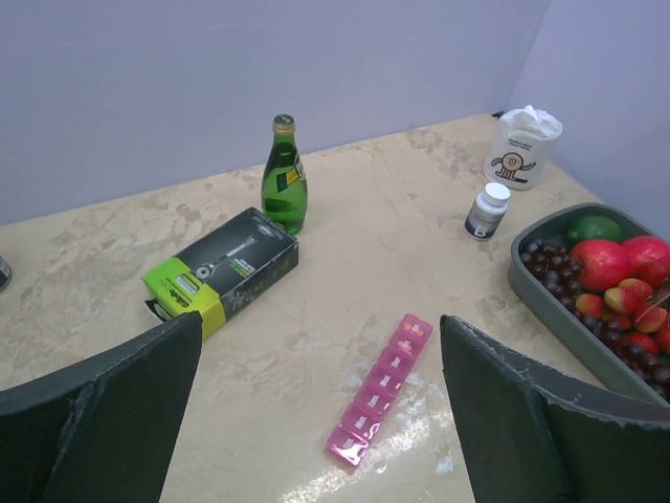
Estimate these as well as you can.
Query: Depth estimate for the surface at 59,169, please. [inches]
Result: about 22.9in
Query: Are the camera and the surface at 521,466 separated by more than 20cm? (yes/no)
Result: no
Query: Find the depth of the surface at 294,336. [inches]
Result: about 20.6in
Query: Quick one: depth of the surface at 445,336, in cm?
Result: about 13.8cm
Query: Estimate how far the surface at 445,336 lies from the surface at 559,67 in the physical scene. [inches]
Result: about 35.2in
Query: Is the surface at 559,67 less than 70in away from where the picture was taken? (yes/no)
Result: yes
